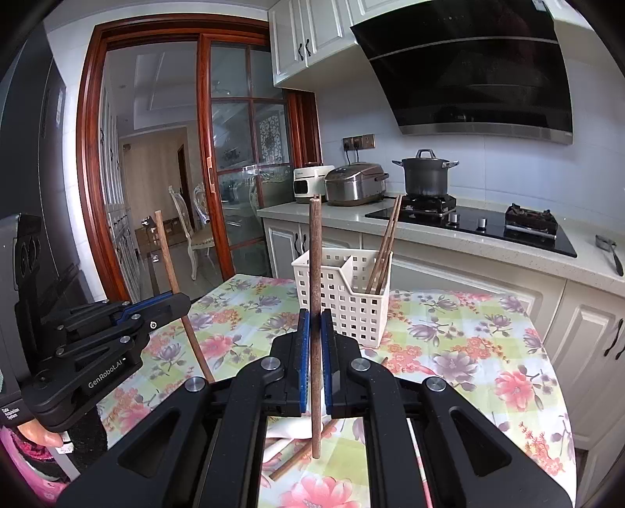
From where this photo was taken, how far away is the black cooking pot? 82.2 cm
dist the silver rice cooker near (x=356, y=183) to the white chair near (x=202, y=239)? 201.3 cm
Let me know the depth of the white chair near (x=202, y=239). 250.8 cm
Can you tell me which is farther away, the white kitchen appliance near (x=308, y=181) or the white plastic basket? the white kitchen appliance
